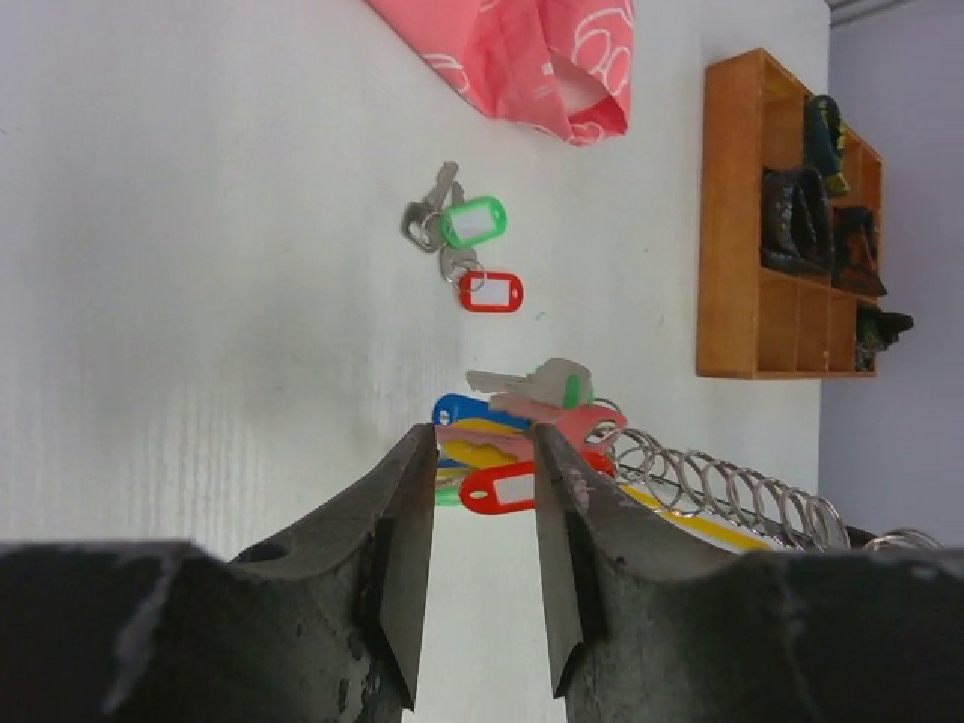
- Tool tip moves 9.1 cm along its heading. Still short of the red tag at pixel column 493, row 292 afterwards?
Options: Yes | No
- Yes
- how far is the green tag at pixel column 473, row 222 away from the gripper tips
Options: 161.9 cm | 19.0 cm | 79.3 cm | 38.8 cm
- 19.0 cm
